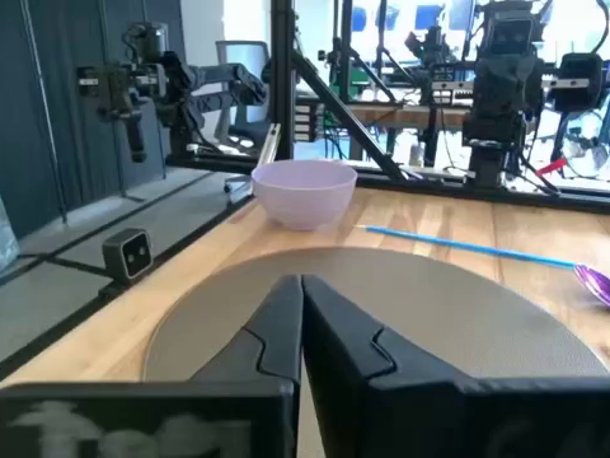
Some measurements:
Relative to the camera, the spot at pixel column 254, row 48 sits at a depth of 282 centimeters.
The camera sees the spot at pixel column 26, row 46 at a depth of 216 centimeters.
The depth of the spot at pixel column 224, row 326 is 38 centimeters.
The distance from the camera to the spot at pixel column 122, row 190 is 310 centimeters.
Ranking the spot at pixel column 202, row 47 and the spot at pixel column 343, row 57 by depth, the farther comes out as the spot at pixel column 202, row 47.
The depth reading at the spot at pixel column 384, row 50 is 262 centimeters.
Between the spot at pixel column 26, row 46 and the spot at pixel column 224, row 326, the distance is 258 centimeters.
